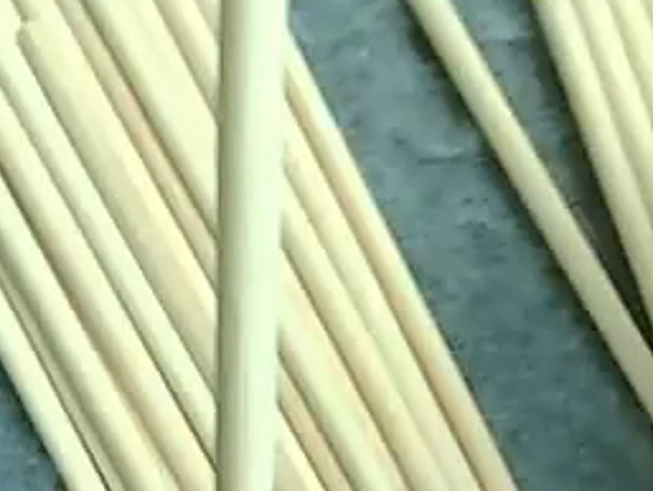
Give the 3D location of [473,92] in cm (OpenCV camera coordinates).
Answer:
(2.4, -2.5, 19.4)

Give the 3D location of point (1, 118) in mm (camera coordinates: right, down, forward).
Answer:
(-52, -20, 186)

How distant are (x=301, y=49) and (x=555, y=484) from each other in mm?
87

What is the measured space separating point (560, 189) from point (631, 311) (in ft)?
0.081

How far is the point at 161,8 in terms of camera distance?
0.622ft

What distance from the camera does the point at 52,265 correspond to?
0.188 m

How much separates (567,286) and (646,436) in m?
0.030

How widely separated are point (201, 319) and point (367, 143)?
0.133ft

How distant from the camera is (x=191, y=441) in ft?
0.619

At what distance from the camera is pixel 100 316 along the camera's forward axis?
0.611 feet

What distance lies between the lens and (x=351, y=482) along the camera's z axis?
19.1cm

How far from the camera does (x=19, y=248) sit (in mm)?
185

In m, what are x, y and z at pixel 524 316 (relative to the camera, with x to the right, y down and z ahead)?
(0.034, 0.012, 0.199)

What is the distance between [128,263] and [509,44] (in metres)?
0.074

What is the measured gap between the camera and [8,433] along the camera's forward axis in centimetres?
18.8

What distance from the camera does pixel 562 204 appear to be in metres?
0.197

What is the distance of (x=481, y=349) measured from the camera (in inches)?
7.80

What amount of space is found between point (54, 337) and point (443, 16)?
8.2 cm
